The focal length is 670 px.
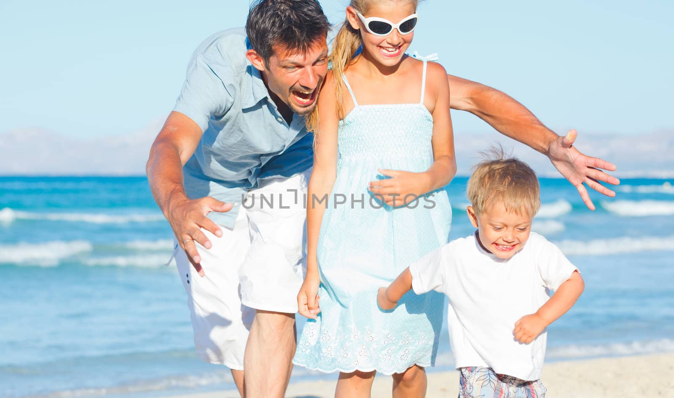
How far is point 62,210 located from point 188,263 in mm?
16087

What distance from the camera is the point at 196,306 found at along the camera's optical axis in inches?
164

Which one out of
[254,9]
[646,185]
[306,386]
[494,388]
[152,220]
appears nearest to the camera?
[494,388]

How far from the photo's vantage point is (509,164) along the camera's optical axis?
271cm

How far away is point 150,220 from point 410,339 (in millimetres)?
14777

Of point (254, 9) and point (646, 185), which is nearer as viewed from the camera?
point (254, 9)

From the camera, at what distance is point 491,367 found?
106 inches

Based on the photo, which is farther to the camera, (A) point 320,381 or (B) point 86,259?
(B) point 86,259

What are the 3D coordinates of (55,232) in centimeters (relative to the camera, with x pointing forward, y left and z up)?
(1503, 636, -77)

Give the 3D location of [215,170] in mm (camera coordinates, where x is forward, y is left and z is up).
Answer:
(3855, 707, 162)

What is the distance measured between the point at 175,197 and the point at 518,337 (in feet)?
4.64

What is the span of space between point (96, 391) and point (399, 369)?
297cm

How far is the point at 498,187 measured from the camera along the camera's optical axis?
258cm

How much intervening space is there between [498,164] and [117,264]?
995cm

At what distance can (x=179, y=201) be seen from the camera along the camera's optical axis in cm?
234

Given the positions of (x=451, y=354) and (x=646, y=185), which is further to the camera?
(x=646, y=185)

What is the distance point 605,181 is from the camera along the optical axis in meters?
3.00

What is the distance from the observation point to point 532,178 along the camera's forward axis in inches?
104

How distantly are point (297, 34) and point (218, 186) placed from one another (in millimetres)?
1275

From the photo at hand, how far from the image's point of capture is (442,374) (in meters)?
5.20

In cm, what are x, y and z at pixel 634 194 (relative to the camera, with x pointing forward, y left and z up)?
(2308, -1033, 14)

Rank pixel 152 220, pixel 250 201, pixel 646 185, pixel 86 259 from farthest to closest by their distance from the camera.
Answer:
1. pixel 646 185
2. pixel 152 220
3. pixel 86 259
4. pixel 250 201

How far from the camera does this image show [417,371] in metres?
3.16
